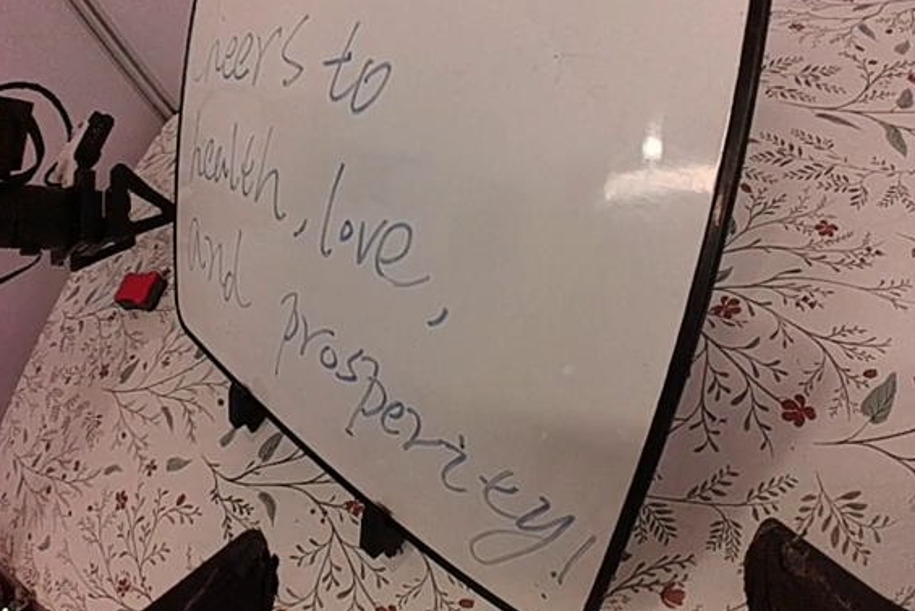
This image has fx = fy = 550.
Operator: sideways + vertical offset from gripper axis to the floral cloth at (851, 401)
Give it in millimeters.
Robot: right: 187 and down: 79
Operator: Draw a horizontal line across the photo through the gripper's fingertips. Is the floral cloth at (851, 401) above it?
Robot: yes
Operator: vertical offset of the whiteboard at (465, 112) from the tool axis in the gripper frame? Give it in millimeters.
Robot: up: 59
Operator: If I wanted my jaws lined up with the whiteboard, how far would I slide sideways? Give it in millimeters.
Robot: left: 15
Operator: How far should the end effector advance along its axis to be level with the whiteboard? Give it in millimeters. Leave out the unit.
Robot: 145
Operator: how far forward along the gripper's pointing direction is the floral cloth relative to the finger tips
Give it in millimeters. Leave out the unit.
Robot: 139
